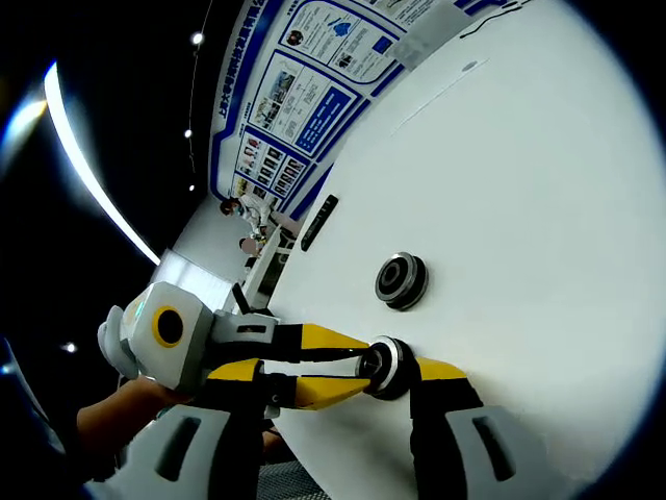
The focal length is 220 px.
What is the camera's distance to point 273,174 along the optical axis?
3103 millimetres

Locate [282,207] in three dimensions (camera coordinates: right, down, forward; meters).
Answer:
(-0.973, -0.898, 3.760)

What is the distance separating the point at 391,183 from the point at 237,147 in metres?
3.296

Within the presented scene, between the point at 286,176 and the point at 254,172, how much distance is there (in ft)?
1.914

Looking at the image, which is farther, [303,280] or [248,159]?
[248,159]

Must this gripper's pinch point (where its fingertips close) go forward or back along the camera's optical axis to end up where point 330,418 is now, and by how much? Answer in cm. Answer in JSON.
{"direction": "forward", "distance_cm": 3.6}

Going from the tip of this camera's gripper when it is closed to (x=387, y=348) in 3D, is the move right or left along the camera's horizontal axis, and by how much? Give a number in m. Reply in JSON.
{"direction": "right", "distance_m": 0.028}

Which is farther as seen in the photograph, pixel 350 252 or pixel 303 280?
pixel 303 280

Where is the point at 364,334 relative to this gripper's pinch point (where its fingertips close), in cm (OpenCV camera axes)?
(2.1, 0.7, 6.4)

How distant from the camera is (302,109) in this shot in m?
2.057

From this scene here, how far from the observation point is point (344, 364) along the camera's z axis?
0.625 feet

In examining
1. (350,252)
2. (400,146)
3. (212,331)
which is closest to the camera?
(212,331)

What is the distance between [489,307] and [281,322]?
407 mm

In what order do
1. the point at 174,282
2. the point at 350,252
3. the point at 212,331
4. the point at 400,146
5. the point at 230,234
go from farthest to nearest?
the point at 230,234
the point at 174,282
the point at 400,146
the point at 350,252
the point at 212,331

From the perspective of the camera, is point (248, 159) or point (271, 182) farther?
point (271, 182)

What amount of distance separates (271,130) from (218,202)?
2.403 m

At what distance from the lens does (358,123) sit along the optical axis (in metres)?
2.069

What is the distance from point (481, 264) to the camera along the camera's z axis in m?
0.119

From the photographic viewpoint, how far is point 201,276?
355.8cm

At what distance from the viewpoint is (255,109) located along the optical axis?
2.140 metres

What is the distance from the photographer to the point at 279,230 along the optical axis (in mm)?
2128

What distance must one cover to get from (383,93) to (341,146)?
0.867 meters

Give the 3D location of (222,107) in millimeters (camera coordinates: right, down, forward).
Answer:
(-1545, -2020, 2144)

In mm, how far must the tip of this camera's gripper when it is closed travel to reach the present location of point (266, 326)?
66

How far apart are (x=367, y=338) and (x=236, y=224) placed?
4468 millimetres

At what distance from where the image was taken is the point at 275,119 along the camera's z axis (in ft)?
7.303

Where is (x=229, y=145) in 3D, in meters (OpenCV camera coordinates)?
(-1.638, -1.717, 2.740)
